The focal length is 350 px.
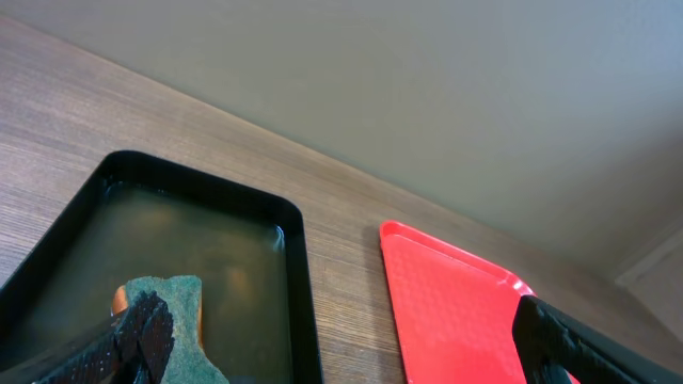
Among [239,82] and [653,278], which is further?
[653,278]

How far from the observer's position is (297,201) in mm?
459

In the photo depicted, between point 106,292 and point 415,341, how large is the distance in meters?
0.279

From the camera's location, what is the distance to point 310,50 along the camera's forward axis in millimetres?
536

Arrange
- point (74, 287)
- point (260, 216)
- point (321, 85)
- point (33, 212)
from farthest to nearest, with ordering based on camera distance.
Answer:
1. point (321, 85)
2. point (260, 216)
3. point (33, 212)
4. point (74, 287)

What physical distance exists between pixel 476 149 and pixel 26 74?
67.6cm

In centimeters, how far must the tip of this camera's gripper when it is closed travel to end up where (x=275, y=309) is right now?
22.1

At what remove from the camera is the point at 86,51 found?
49.8 cm

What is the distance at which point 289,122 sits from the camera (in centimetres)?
59.5

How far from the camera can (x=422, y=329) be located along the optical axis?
14.80 inches

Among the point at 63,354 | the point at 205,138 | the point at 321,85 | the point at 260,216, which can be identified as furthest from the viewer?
the point at 321,85

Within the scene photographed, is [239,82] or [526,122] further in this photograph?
[526,122]

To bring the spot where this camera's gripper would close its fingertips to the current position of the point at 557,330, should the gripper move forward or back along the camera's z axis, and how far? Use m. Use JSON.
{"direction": "back", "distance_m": 0.020}

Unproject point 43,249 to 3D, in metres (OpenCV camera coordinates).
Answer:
(-0.184, 0.035, 0.212)

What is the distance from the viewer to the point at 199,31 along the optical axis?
50.7cm

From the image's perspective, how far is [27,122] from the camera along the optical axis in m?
0.333

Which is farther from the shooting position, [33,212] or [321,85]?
[321,85]

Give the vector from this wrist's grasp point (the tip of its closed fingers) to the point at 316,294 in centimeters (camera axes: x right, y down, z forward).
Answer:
(-2.4, 6.7, 24.7)

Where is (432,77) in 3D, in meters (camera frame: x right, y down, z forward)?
(0.152, -0.193, 0.577)

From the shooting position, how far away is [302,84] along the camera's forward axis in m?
0.564

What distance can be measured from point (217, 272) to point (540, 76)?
0.602m

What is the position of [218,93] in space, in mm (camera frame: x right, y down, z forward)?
(-200, -161, 558)

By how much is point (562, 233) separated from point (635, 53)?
0.394 m

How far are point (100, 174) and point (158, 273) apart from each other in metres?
0.102

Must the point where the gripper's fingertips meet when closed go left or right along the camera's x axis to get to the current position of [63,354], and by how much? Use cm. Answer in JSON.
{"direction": "left", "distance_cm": 5.0}

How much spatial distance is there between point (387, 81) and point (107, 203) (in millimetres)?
437

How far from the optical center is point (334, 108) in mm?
590
